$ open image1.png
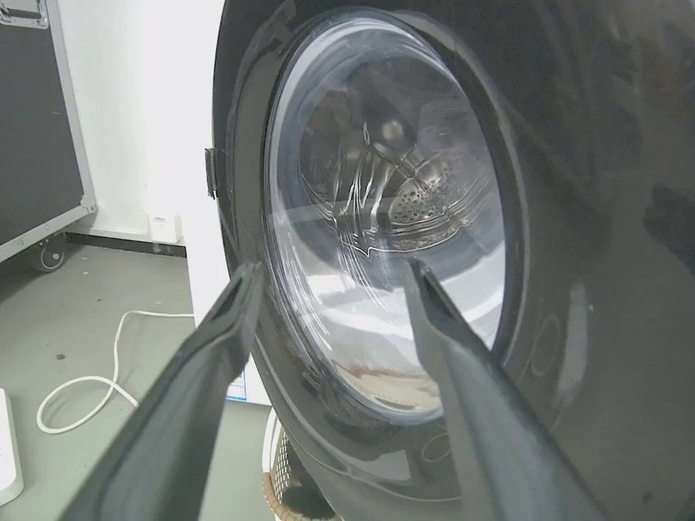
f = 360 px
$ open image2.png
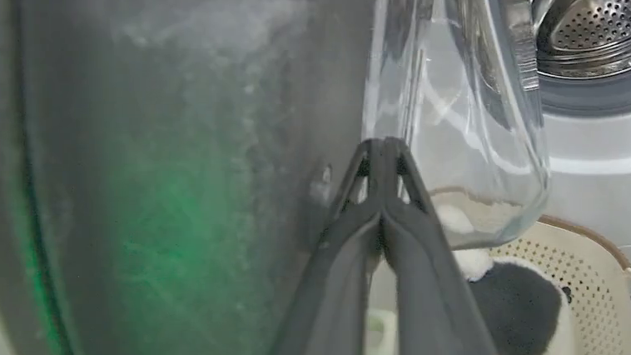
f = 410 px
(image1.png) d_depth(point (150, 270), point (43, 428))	48 cm
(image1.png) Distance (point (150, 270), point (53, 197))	33 cm
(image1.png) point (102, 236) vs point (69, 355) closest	point (69, 355)
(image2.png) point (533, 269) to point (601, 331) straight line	12 cm
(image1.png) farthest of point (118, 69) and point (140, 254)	point (140, 254)
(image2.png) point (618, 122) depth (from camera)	45 cm
